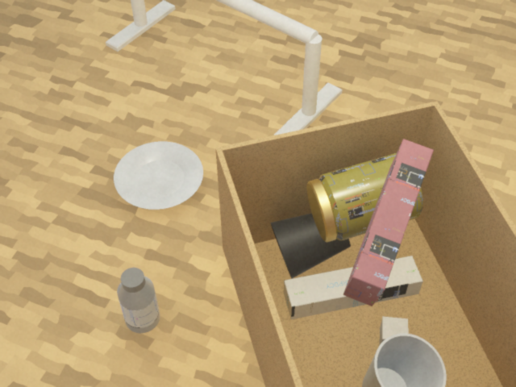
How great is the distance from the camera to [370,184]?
913 millimetres

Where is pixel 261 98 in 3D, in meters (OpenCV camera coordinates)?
(0.006, -0.166, 1.292)

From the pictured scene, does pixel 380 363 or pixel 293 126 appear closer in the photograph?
pixel 380 363

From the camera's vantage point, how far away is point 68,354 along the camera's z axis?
98.5 cm

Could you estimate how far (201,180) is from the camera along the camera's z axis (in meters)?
1.156

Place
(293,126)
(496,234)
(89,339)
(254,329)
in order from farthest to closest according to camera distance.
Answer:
(293,126) > (89,339) > (254,329) > (496,234)

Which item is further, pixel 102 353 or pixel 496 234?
pixel 102 353

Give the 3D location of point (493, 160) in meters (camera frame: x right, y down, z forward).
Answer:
(0.383, -0.054, 1.199)

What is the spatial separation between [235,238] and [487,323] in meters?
0.345

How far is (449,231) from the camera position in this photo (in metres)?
1.007

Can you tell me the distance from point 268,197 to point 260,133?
0.246 m

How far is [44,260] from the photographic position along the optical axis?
3.543 feet

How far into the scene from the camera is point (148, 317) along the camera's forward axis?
0.980 metres

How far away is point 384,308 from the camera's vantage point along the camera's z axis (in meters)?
1.023

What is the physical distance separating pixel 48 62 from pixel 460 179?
79.6 cm

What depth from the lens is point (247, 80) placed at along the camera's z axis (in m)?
1.322

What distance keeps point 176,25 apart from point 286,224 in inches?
23.37

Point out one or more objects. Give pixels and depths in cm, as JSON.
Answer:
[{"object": "box", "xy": [388, 223], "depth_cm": 80.5}, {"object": "bottle", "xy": [138, 301], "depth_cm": 94.7}]
